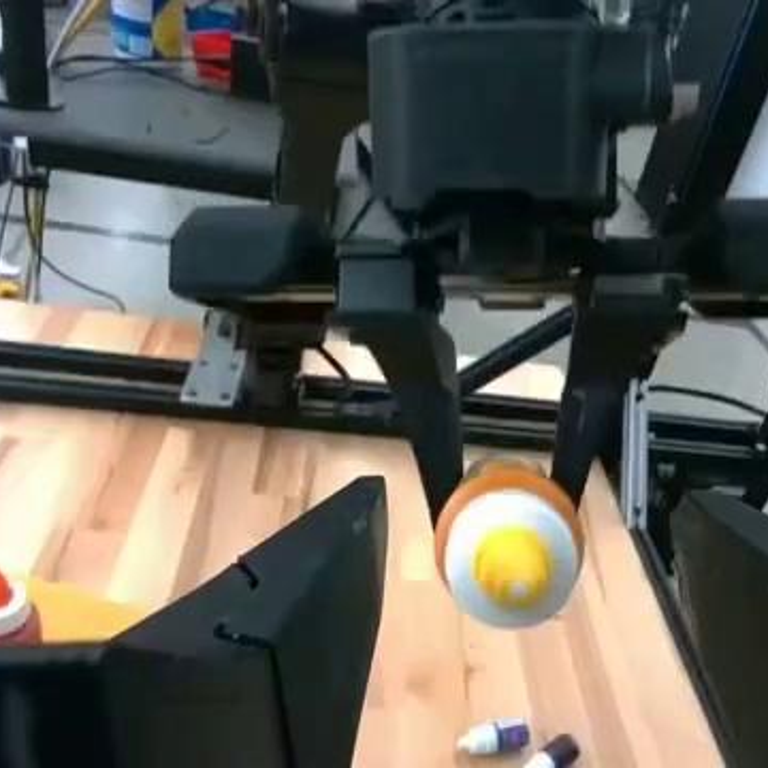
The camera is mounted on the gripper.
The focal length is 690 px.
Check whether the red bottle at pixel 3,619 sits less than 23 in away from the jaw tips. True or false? true
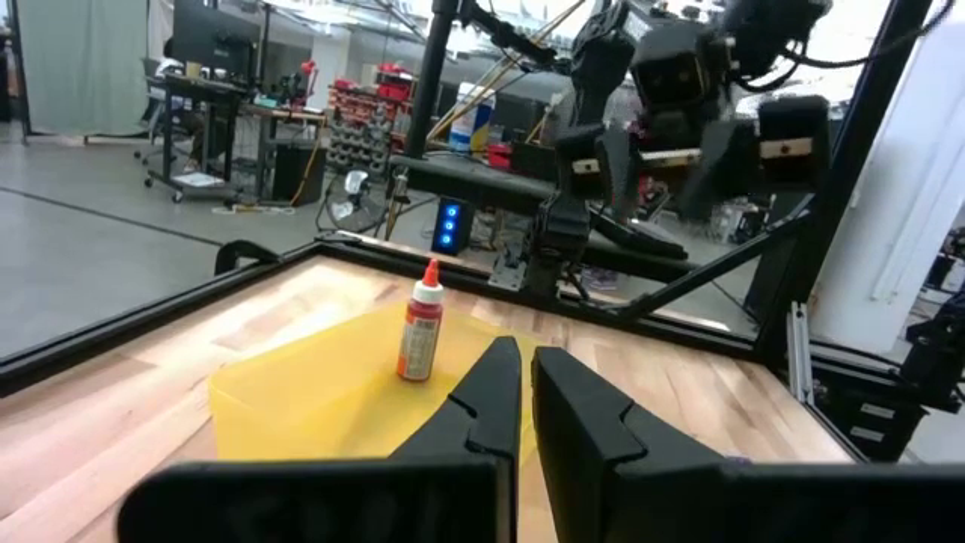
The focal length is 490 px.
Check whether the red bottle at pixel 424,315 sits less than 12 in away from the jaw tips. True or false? false
